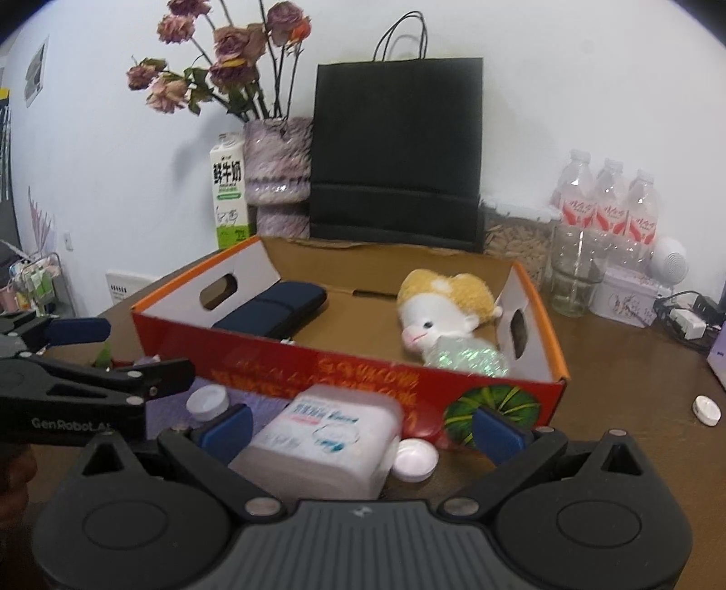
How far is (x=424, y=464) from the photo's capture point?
18.2 centimetres

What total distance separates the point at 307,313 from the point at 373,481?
0.792 feet

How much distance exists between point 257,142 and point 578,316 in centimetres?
55.1

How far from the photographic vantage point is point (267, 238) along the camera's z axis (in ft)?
1.408

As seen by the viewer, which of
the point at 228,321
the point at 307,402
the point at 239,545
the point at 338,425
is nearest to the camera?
the point at 239,545

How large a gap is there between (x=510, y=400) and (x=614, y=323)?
342mm

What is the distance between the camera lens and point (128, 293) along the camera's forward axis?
0.995 m

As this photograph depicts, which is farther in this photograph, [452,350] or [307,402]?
[452,350]

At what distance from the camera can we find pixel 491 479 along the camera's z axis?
65mm

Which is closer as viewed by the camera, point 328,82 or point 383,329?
point 383,329

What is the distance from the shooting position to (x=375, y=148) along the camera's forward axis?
43.8 cm

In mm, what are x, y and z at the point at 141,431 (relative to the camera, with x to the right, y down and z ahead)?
(-81, 37, 99)

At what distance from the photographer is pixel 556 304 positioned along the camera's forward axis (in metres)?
0.412

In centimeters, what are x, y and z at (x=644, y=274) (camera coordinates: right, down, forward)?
(44.3, -8.5, 39.3)

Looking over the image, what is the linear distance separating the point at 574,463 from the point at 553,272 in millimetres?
417

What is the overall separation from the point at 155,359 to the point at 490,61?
61.6 centimetres

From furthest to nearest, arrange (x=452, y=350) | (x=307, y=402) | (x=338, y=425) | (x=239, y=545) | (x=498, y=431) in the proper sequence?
(x=452, y=350) > (x=307, y=402) > (x=338, y=425) > (x=498, y=431) > (x=239, y=545)

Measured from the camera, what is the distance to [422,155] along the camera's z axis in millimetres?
418

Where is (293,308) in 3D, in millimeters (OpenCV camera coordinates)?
(-72, -20, 339)

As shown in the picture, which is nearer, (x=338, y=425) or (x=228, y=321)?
(x=338, y=425)

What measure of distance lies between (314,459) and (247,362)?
113mm

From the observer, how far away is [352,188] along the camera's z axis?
47.6 cm

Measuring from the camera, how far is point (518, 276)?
0.332 metres
